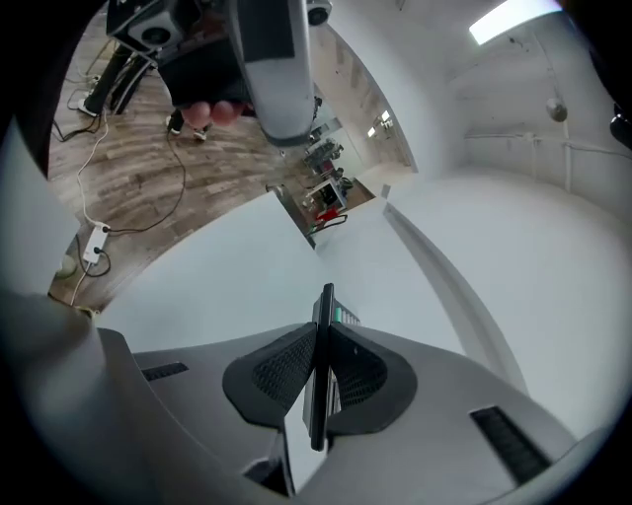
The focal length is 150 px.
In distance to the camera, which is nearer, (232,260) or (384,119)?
(232,260)

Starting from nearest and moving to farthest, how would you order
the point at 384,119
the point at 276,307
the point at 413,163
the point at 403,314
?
the point at 276,307, the point at 403,314, the point at 413,163, the point at 384,119

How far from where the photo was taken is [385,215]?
70.48 inches

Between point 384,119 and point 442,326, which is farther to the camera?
point 384,119

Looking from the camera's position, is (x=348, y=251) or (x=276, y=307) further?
(x=348, y=251)

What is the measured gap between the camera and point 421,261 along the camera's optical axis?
3.069ft

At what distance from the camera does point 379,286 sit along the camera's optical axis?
99.7cm

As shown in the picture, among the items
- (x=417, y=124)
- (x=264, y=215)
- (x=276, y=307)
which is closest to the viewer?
(x=276, y=307)

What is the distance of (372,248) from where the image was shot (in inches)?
55.66

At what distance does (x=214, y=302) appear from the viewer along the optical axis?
0.786ft

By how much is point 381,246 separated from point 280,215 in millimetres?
1074

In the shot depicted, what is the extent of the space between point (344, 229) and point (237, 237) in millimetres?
1876

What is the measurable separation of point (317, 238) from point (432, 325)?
6.376ft

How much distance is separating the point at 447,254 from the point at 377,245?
729 millimetres

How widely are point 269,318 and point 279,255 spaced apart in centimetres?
21.1

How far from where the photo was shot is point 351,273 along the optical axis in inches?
50.91

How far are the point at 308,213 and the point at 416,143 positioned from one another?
6.583 ft

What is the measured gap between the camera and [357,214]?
206.0 cm

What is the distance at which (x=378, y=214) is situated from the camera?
6.120 feet

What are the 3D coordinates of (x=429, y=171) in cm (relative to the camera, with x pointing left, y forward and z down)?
(-141.6, 151.2, -100.7)

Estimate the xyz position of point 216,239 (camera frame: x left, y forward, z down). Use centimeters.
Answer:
(21.7, 28.3, -2.3)

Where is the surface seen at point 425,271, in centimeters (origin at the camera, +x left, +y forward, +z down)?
(-70.6, 85.5, 14.4)

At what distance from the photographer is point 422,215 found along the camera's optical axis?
1.118m
